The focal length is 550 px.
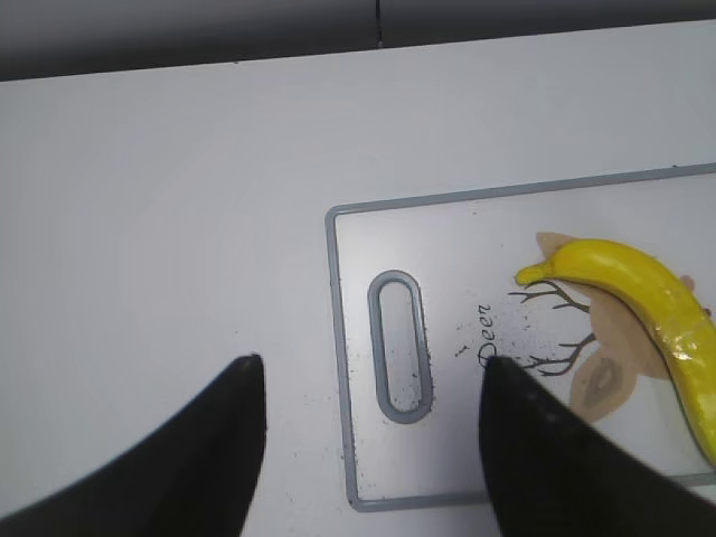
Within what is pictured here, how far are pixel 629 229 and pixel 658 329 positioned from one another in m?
0.08

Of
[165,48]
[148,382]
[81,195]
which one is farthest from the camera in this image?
[165,48]

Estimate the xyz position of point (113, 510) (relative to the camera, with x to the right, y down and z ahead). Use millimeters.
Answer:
(-29, 30, 65)

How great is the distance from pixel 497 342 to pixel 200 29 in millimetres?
361

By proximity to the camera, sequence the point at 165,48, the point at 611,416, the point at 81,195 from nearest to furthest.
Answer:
the point at 611,416, the point at 81,195, the point at 165,48

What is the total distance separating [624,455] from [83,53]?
21.53 inches

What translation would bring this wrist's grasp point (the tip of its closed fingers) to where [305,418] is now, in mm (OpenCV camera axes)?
(-44, 92, 290)

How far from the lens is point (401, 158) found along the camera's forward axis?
1.442 ft

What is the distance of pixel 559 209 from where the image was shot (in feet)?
1.37

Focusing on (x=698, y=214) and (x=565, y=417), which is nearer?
(x=565, y=417)

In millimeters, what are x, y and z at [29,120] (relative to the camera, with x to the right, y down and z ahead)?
(-284, -112, 474)

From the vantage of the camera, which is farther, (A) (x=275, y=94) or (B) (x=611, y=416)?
(A) (x=275, y=94)

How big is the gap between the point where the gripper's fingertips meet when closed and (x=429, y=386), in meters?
0.29

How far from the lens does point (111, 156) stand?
0.46 meters

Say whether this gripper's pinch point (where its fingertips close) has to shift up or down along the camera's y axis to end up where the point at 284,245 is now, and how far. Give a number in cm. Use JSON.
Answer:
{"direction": "up", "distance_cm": 3.7}

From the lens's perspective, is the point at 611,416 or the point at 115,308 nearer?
the point at 611,416

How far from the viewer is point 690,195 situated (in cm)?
41.1

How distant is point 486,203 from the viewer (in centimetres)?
42.3

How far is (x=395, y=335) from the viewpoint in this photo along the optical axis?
1.355ft

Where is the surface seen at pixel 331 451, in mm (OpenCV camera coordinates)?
(-22, 147, 404)

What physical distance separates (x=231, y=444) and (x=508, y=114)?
0.40 meters

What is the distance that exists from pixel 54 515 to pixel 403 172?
1.282 ft

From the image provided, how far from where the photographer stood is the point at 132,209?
0.45 m

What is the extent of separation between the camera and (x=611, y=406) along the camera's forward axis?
38.9cm

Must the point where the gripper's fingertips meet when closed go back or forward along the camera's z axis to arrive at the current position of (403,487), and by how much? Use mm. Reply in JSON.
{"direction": "forward", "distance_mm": 272}

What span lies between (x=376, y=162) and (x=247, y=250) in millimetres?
124

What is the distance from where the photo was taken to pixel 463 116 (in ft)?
1.45
